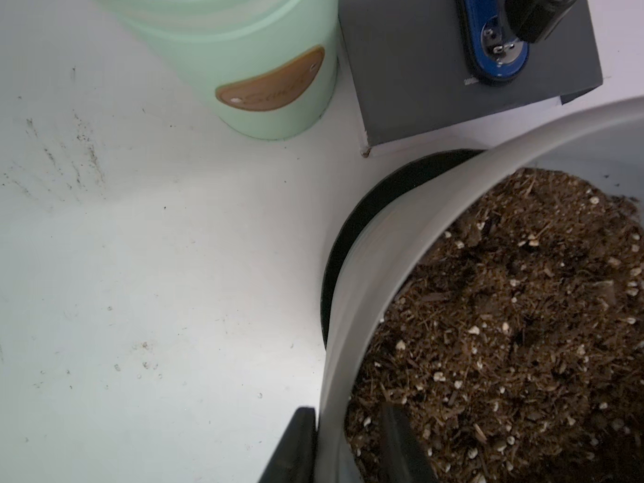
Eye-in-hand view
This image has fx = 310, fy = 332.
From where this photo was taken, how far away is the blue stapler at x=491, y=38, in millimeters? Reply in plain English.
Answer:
The blue stapler at x=491, y=38 lies at roughly 193 millimeters from the camera.
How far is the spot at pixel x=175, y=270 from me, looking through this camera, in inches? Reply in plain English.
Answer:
Relative to the camera, the spot at pixel x=175, y=270 sits at a depth of 10.1 inches.
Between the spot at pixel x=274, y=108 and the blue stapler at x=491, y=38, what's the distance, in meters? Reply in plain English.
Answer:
Measured in 3D, the distance from the spot at pixel x=274, y=108 to the blue stapler at x=491, y=38 is 0.145 meters.
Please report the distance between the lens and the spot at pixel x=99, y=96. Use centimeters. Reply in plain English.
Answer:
Seen from the camera, the spot at pixel x=99, y=96 lies at a depth of 25.2 centimeters.
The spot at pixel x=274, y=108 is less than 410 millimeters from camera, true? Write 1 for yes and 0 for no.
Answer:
1
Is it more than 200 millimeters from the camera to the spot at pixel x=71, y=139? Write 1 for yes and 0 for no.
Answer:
1
